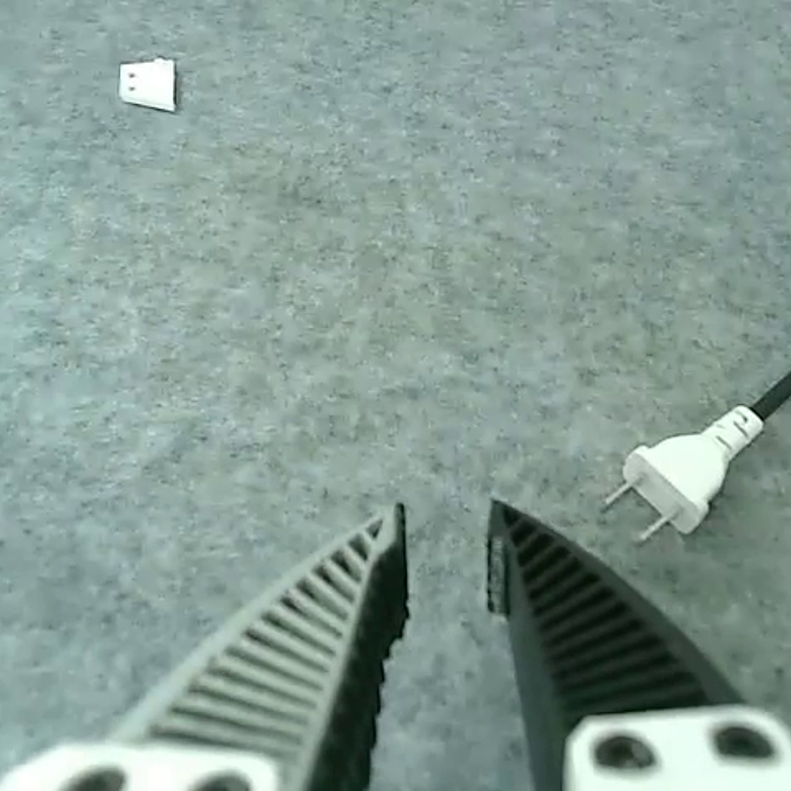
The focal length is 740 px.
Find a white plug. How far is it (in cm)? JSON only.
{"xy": [676, 473], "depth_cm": 19.0}
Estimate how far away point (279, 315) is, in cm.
23.0
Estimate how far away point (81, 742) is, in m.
0.17
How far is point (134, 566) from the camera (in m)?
0.19
